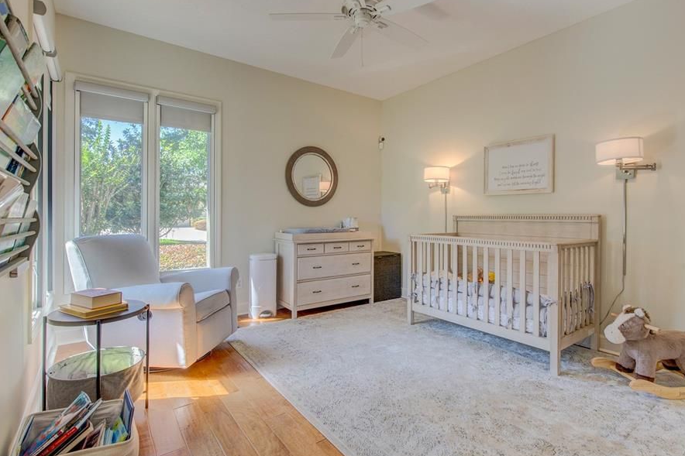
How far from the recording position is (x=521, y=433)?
1714mm

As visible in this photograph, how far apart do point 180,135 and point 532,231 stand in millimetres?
3431

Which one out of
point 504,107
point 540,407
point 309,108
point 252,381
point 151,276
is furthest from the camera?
point 309,108

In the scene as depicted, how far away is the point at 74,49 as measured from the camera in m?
2.87

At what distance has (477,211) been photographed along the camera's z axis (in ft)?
12.1

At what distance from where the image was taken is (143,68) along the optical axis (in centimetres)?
318

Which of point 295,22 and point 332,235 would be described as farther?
point 332,235

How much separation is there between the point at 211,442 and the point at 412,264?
7.25 ft

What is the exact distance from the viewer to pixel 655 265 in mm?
2517

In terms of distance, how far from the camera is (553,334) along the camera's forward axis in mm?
2331

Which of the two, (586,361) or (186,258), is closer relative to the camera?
(586,361)

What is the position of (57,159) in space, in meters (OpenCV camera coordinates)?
(-2.26, -0.55, 2.82)

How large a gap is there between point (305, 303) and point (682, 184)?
10.5 feet

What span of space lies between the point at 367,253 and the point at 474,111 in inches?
76.5

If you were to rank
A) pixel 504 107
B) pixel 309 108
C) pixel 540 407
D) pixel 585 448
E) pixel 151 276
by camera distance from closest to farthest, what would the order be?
1. pixel 585 448
2. pixel 540 407
3. pixel 151 276
4. pixel 504 107
5. pixel 309 108

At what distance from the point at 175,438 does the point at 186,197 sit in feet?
7.59

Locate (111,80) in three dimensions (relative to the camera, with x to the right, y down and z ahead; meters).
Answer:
(-1.99, -1.28, 3.02)

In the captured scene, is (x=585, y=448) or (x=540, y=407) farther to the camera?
(x=540, y=407)

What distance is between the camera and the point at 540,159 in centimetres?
314

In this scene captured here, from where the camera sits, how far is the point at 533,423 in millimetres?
1793

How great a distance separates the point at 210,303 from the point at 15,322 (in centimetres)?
105

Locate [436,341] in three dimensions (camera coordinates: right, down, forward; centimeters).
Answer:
(77, 92, 292)

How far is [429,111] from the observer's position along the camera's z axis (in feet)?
13.7
